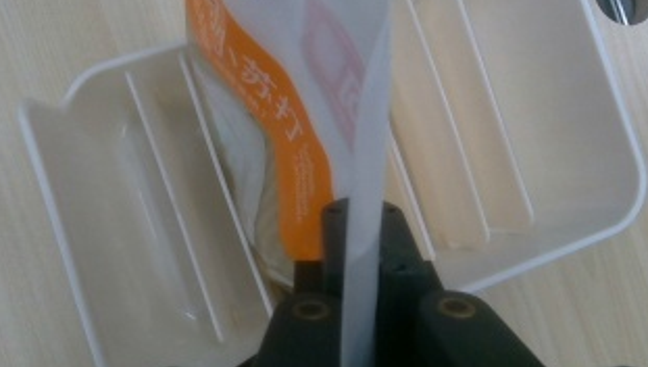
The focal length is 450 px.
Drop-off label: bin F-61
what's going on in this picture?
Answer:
A black gripper is holding an orange and white packet over a pale divided tray on a light wood-look table.
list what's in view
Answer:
A white divided tray, an orange and white packet, the black gripper and a light wood-look surface.
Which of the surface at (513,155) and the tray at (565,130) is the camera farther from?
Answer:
The surface at (513,155).
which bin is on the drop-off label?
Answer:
Bin F-61
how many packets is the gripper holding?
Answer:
Just one.
